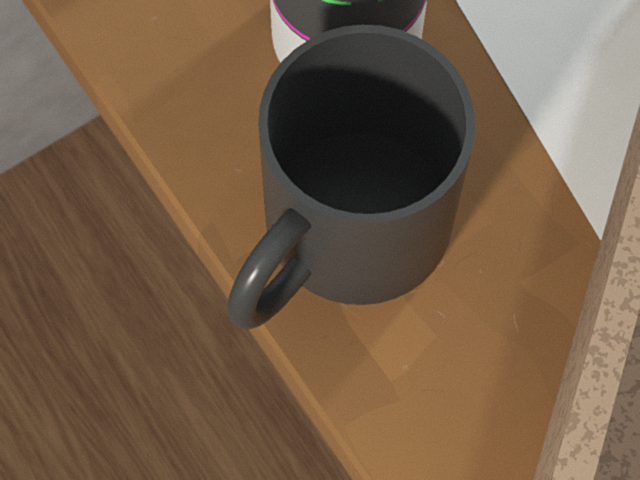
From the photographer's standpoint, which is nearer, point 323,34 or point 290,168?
point 323,34

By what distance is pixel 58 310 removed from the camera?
1.53 meters

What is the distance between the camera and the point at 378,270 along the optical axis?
549 millimetres

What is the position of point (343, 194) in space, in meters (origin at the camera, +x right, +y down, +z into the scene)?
(0.009, -0.017, 0.596)

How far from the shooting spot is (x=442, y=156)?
577mm

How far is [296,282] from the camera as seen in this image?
563mm

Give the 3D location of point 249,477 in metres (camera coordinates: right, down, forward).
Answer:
(-0.067, 0.224, 1.472)

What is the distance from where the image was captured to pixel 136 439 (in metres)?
1.48

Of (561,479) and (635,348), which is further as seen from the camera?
(635,348)

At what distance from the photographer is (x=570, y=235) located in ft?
1.95

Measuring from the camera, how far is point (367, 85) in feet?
1.85

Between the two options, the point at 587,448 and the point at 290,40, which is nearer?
the point at 587,448

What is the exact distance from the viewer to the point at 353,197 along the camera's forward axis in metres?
0.60

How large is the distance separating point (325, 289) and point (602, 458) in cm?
11.8

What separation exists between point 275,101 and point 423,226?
0.216ft

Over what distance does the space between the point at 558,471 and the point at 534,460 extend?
7.8cm

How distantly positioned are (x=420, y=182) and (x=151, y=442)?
93.2cm
